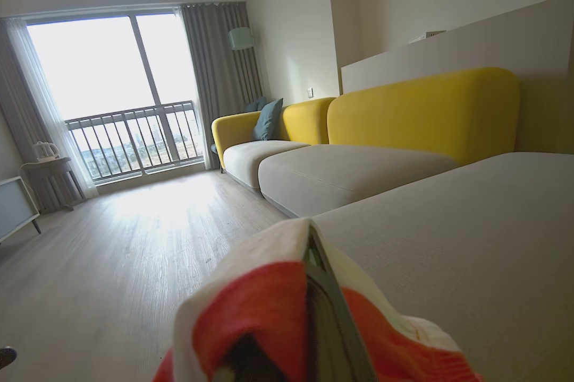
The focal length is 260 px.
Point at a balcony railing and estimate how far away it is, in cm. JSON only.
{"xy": [138, 141], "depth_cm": 353.7}
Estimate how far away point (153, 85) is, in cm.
349.9
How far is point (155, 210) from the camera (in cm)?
223.8
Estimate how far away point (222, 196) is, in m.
2.293
